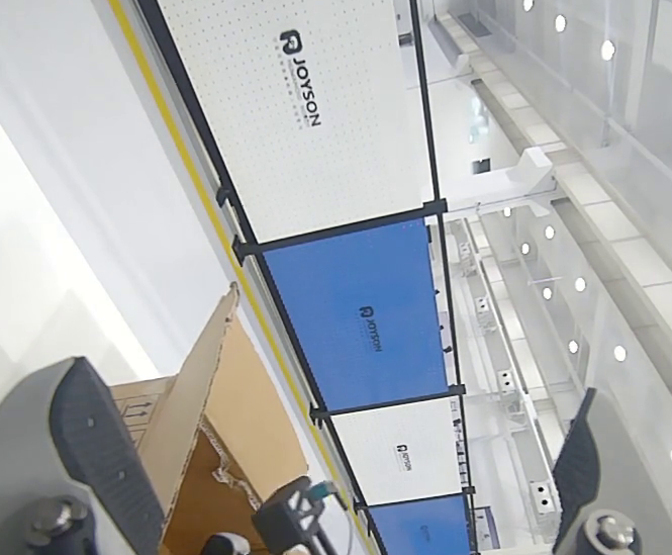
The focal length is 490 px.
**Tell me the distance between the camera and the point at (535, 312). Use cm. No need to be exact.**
About 743 centimetres from the camera.

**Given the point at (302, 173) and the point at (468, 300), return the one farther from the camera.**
That's the point at (468, 300).

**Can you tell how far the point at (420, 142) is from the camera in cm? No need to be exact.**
Estimated at 248 centimetres.

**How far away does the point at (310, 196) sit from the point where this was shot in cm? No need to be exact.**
About 264 centimetres.

